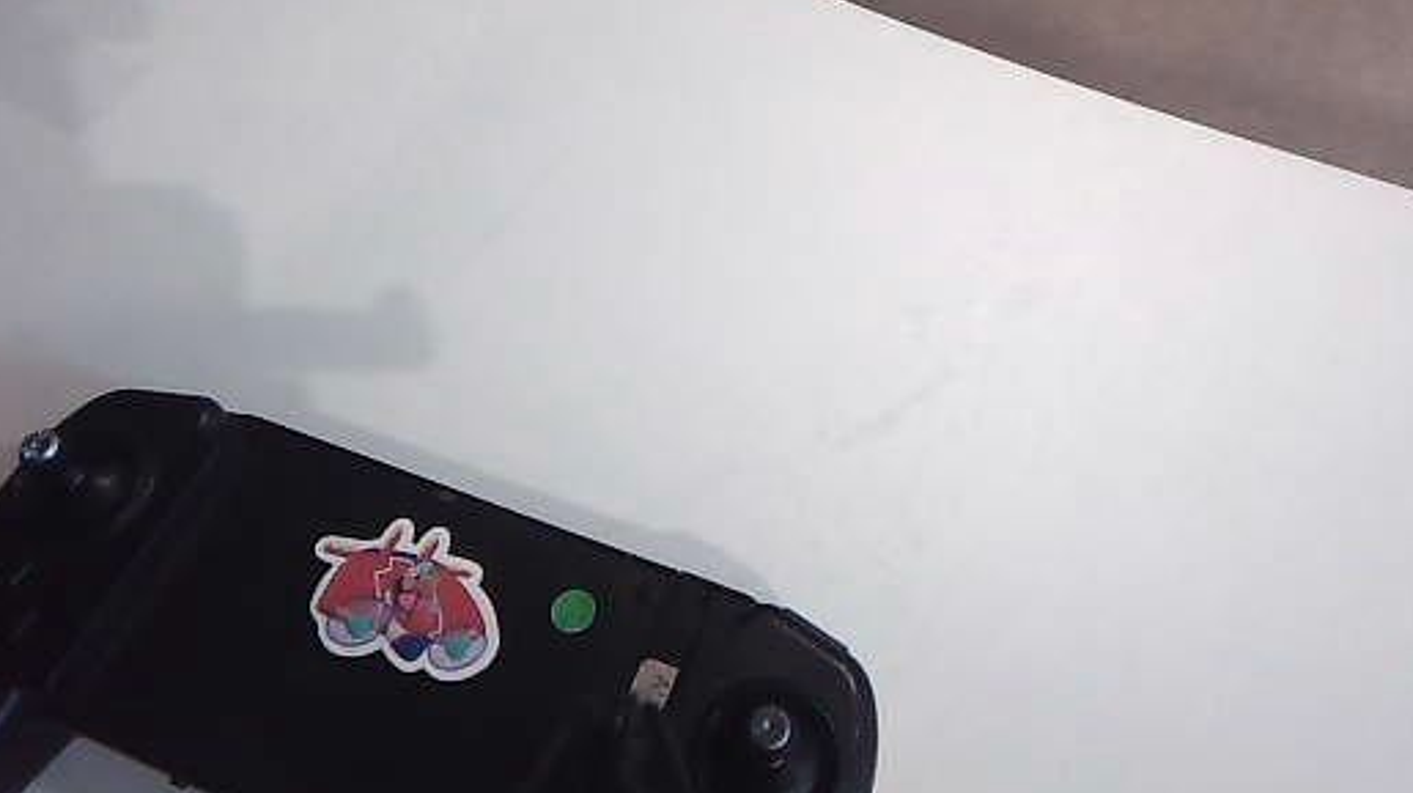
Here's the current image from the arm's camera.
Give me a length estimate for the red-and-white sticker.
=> Approx. 42 mm
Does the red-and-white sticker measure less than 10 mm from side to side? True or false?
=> False
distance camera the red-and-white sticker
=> Approx. 289 mm
